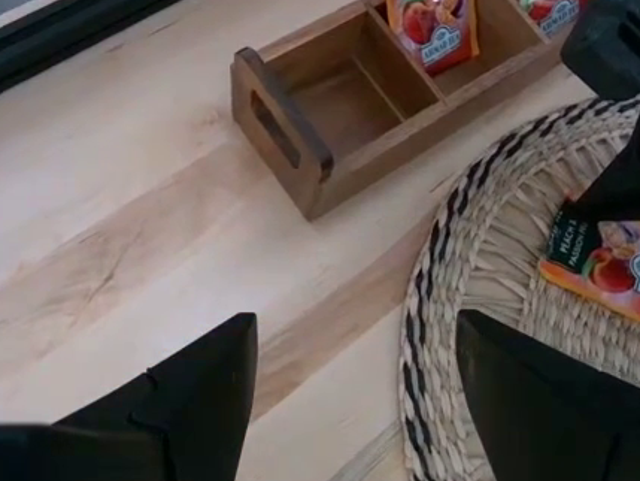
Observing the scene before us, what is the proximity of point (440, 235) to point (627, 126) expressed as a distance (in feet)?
0.506

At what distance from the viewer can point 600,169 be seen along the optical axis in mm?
301

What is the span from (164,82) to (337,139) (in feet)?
0.344

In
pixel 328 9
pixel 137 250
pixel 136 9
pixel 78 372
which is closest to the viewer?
pixel 78 372

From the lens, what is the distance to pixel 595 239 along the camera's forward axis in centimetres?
28.3

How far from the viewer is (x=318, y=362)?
0.246 meters

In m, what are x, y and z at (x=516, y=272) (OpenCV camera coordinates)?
(0.111, 0.018, 0.273)

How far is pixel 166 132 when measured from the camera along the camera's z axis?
0.270 m

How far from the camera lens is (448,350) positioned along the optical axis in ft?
0.834

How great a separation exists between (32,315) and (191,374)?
0.198 metres

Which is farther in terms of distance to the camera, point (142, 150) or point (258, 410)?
point (142, 150)

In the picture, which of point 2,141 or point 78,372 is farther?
point 2,141

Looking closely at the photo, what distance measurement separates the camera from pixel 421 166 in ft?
0.935

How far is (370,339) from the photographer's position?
25.3 centimetres

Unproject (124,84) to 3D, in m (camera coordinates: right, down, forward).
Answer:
(-0.111, -0.088, 0.275)

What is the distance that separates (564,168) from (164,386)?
29.2 centimetres

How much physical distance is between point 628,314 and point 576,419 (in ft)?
0.818

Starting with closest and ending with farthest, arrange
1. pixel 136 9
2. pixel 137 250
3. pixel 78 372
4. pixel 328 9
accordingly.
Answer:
pixel 78 372
pixel 137 250
pixel 136 9
pixel 328 9

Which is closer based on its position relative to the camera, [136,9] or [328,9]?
[136,9]

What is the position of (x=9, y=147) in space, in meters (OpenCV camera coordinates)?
(-0.164, -0.049, 0.254)

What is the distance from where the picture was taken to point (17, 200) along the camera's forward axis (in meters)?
0.247

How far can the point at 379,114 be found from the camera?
28.4cm

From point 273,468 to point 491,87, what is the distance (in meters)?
0.224
